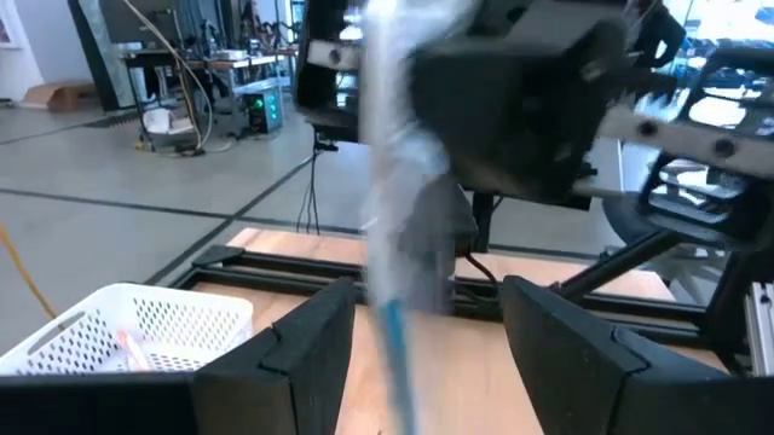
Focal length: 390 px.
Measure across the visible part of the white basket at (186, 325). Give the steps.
Actual size ≈ 20.3 cm
Opposite edges: (39, 330), (250, 324)
Size in pixels = √((250 - 39)² + (330 - 324)²) = 211 px
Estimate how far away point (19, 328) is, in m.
1.718
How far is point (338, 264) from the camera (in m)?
0.622
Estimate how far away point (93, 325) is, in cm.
43.4
